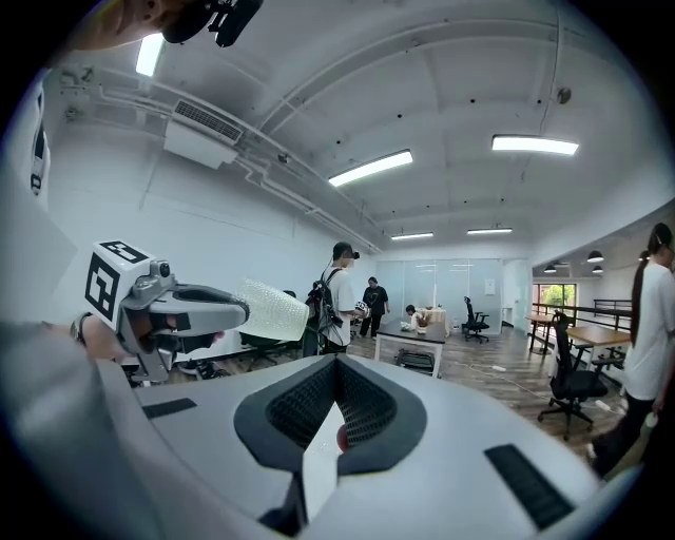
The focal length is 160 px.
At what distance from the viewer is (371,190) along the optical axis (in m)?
3.472

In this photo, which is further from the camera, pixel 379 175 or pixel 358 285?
pixel 358 285

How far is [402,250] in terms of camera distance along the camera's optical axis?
17.388 feet

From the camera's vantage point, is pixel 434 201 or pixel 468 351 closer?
pixel 468 351

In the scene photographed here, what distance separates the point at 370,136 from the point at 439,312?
4293 millimetres

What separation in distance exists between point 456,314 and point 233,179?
634.4 cm

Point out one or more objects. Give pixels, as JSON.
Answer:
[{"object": "cup", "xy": [273, 311]}]

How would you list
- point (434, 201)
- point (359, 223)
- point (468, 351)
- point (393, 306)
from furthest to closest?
point (393, 306) → point (359, 223) → point (434, 201) → point (468, 351)

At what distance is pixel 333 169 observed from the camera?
2.837 m

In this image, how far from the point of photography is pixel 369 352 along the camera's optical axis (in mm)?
2986

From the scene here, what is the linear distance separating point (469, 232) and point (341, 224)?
126.18 inches

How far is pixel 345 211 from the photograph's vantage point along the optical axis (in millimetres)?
4223

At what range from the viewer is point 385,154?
2349 mm

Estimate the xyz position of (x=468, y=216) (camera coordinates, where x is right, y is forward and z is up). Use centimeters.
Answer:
(378.2, 370.9, 164.9)

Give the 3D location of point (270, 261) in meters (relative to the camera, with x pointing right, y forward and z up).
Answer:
(-1.194, 2.692, 0.223)

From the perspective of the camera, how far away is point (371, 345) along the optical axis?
339.0 cm

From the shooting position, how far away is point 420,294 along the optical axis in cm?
487.6

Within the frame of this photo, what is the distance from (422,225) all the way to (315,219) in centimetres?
349.6
